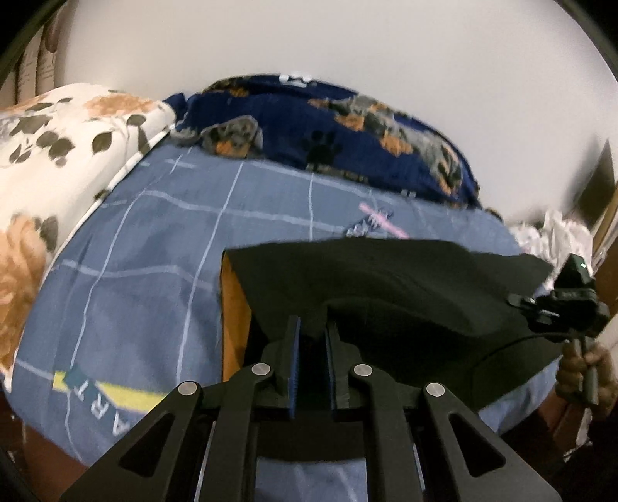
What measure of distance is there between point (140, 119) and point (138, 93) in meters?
0.226

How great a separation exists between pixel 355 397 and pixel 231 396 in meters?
0.039

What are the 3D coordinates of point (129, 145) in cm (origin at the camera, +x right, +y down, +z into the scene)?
(-30.5, -19.7, 28.0)

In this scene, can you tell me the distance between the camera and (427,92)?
467 mm

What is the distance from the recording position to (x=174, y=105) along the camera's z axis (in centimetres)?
40.2

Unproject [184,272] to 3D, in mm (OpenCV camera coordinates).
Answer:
(-120, 10, 205)

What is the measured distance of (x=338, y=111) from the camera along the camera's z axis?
0.409 meters

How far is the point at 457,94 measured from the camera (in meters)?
0.458

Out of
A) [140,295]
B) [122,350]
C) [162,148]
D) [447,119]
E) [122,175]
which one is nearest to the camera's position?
[122,350]

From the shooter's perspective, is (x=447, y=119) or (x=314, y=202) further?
(x=447, y=119)

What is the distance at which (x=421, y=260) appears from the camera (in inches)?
6.76

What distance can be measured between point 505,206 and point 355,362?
1.179 meters

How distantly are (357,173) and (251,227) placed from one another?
0.259 m

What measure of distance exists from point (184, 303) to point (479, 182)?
979 millimetres

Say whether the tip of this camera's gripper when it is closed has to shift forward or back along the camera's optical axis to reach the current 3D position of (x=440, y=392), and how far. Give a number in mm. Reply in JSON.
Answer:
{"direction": "back", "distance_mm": 70}

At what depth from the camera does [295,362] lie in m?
0.082

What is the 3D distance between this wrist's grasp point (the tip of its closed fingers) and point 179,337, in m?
0.109

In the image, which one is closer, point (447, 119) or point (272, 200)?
point (272, 200)

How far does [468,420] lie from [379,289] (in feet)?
0.318

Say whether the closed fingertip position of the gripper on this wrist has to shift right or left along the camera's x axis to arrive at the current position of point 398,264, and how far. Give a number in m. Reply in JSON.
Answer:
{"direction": "right", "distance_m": 0.065}

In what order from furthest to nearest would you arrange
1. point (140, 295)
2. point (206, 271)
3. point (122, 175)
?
point (122, 175), point (206, 271), point (140, 295)

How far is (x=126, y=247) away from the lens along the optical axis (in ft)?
0.673

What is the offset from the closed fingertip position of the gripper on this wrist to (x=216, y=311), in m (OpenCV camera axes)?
(-0.082, 0.009, 0.065)

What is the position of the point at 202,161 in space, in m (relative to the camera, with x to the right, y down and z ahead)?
(-0.189, -0.176, 0.360)

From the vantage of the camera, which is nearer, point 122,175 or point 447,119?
point 122,175

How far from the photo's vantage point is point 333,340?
0.314ft

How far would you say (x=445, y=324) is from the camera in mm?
126
